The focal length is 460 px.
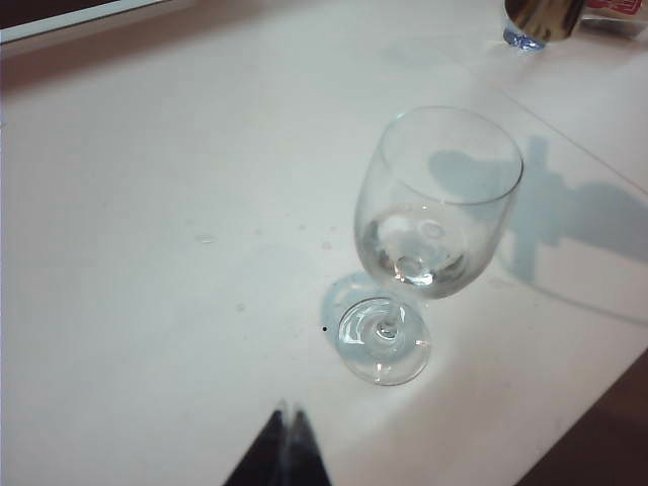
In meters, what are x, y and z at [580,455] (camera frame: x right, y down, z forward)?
(0.175, 0.149, 0.325)

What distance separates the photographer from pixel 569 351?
0.37 meters

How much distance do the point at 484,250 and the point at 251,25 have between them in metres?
0.52

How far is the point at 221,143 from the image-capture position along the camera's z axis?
0.49 metres

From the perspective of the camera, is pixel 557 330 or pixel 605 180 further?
pixel 605 180

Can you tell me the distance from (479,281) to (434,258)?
0.594 ft

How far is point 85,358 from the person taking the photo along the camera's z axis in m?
0.34

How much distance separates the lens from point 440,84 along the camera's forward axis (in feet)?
1.90

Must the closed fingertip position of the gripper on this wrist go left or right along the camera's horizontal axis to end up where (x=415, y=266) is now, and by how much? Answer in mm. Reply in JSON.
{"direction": "right", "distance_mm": 55}

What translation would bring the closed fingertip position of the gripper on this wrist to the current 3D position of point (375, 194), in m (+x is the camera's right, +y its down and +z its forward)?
(0.031, -0.064, 0.144)

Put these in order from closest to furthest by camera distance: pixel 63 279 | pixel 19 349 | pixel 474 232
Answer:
pixel 474 232, pixel 19 349, pixel 63 279

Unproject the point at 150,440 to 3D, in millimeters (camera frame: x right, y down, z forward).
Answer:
(-123, 133, 312)

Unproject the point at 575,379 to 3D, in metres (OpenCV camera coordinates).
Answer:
(0.188, 0.105, 0.359)

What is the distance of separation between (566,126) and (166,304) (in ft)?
1.58

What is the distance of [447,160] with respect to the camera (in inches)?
9.84

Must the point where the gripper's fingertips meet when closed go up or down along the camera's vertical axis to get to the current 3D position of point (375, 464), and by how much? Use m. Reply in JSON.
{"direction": "down", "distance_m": 0.111}

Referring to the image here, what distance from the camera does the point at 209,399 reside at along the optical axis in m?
0.33

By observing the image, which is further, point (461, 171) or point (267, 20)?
point (267, 20)

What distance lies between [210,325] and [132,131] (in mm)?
252

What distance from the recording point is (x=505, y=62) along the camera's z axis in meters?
0.62

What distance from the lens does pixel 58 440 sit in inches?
12.12

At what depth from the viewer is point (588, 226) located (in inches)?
17.86

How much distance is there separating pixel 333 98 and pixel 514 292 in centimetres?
30.4

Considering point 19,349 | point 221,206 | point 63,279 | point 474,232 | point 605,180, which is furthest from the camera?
point 605,180

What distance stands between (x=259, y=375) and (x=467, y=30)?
1.861ft

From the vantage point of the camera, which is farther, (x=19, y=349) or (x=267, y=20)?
(x=267, y=20)

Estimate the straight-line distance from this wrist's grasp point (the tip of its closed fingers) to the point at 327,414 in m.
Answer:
0.25
